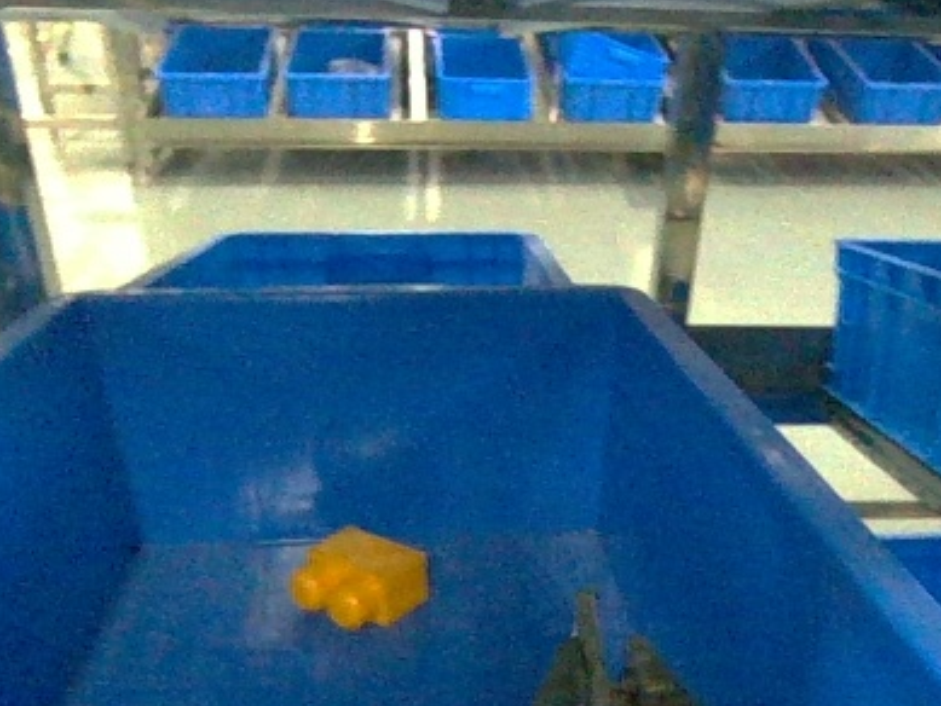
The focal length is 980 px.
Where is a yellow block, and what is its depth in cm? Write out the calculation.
Location: (361, 576)
Opposite edges: (306, 563), (422, 604)
Span in the image = √((422 − 306)² + (604 − 563)²) = 123 px
Physical span ≈ 7.2 cm
Depth = focal length × physical span / span in the image = 980 × 7.2 / 123 = 57.4 cm
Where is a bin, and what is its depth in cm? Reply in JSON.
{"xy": [85, 656], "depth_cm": 53.0}
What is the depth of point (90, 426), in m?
0.576
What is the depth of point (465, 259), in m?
1.025
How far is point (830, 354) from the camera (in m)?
1.063
